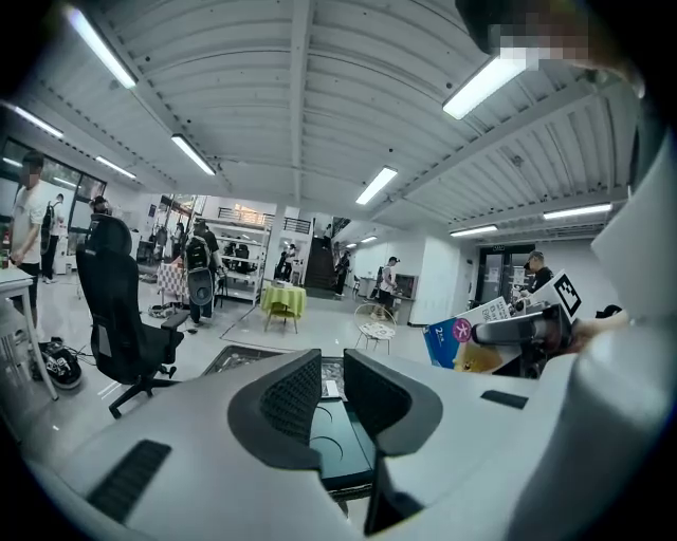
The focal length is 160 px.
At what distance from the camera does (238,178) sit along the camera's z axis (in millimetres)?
3037

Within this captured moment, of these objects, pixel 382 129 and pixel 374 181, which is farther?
pixel 374 181

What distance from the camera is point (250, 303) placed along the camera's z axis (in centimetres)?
332.3

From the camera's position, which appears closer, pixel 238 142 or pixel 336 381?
pixel 336 381

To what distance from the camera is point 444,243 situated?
12.597 feet

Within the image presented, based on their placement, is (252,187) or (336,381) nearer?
(336,381)

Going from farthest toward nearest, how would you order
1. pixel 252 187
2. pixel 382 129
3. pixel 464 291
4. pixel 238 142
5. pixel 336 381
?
pixel 464 291, pixel 252 187, pixel 238 142, pixel 382 129, pixel 336 381

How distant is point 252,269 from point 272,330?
7.613ft

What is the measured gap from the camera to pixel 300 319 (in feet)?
9.98

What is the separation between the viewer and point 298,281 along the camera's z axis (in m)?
4.86

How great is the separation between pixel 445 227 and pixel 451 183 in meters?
2.08

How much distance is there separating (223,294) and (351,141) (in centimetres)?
356.9

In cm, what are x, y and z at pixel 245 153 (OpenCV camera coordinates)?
(-151.5, -203.1, 216.8)

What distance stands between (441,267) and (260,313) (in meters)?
4.51

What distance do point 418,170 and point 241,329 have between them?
11.993 feet

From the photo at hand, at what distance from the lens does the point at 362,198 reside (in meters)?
2.67

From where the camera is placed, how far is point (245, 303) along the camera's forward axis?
10.602 feet

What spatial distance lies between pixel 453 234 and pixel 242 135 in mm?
4926

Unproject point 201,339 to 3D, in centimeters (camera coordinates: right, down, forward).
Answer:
(-162.5, 83.9, 153.5)

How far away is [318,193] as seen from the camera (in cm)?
357.1

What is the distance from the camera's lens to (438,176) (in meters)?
1.88

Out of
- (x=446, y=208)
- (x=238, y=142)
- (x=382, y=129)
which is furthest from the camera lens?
(x=446, y=208)

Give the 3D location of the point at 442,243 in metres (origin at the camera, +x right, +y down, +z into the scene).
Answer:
(2.947, -0.762, 3.823)
